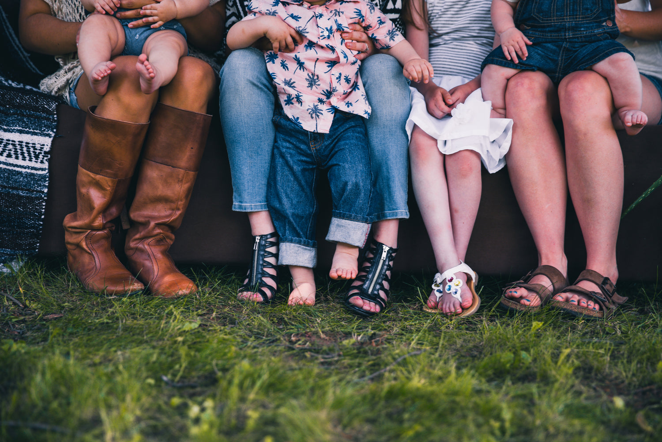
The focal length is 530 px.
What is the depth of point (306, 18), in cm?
125.9
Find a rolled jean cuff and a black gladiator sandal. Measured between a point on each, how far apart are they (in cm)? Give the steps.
Rolled jean cuff: pixel (348, 232), depth ≈ 122.6 cm
Black gladiator sandal: pixel (373, 278), depth ≈ 122.5 cm
Offset in the image plane ≈ 12.2 cm
Depth offset = 122.6 − 122.5 = 0.1 cm
Distance = √(offset in the image plane² + depth offset²) = √(12.2² + 0.1²) = 12.2 cm
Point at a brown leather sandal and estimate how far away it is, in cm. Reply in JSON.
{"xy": [597, 297], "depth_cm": 116.3}
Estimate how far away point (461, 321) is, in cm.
117.4
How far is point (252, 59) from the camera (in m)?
1.250
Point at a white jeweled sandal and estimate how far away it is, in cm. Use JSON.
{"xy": [456, 287], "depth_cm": 119.2}
